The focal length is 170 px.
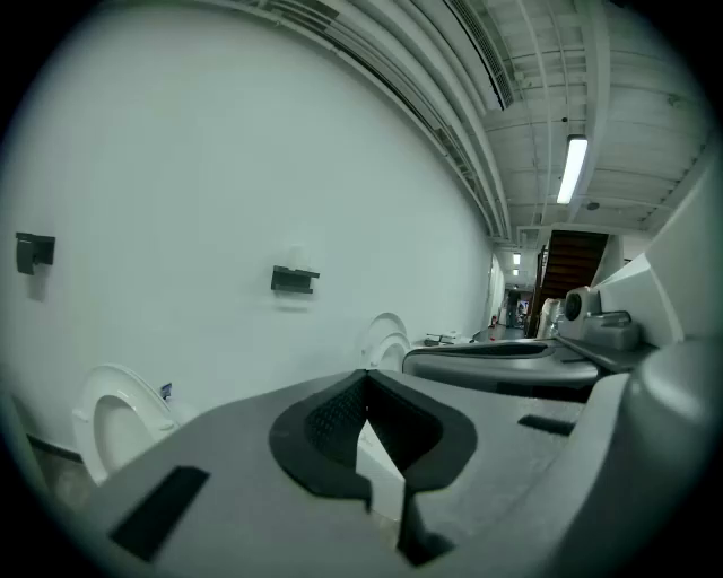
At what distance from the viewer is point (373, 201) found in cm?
94.8

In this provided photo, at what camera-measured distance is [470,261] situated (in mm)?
2339

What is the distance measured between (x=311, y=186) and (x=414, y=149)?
3.482 feet

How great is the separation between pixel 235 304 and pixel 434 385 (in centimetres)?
71.7

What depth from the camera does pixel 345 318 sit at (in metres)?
0.92

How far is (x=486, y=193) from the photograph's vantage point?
1794mm

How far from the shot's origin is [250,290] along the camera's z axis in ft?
1.96

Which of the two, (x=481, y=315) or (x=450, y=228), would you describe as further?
(x=481, y=315)

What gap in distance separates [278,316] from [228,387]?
1.279 ft

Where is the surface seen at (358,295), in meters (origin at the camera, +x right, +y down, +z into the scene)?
(-0.023, 0.038, 0.967)

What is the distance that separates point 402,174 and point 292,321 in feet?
3.98

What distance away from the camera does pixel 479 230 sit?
8.488ft

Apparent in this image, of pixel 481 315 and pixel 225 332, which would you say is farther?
pixel 481 315

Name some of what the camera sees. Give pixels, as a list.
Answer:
- holder (295,279)

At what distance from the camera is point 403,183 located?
43.81 inches

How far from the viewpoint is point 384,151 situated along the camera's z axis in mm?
952

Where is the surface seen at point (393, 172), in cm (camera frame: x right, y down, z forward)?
(21.3, -80.3, 103.1)

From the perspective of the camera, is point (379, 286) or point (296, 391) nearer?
point (296, 391)
